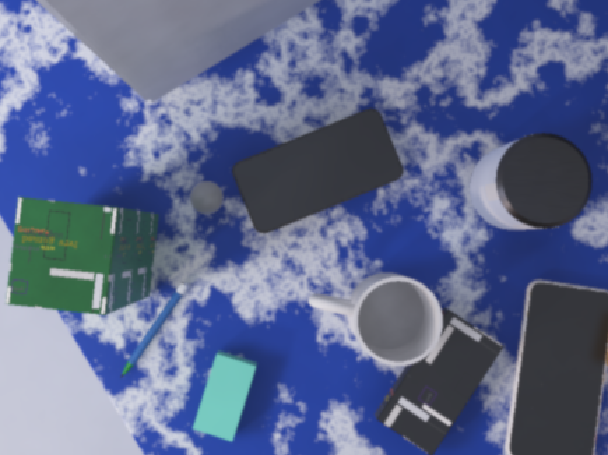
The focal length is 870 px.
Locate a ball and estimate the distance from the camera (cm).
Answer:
(206, 197), 75.0 cm

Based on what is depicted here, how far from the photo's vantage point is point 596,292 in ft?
2.54

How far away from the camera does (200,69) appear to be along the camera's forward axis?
2.511 feet

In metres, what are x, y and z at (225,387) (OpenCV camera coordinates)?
(-0.068, 0.137, 0.756)

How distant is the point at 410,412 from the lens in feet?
2.48

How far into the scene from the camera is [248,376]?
75.7 cm

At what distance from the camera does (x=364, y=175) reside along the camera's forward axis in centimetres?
77.3

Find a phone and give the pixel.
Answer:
[559, 374]

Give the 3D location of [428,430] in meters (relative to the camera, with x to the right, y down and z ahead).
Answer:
(0.106, 0.173, 0.756)

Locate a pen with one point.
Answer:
(155, 327)

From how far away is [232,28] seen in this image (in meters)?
0.70

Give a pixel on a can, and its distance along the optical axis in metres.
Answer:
(531, 183), 0.673 metres

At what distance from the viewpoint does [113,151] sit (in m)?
0.78

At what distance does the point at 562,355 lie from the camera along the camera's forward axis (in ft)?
2.54
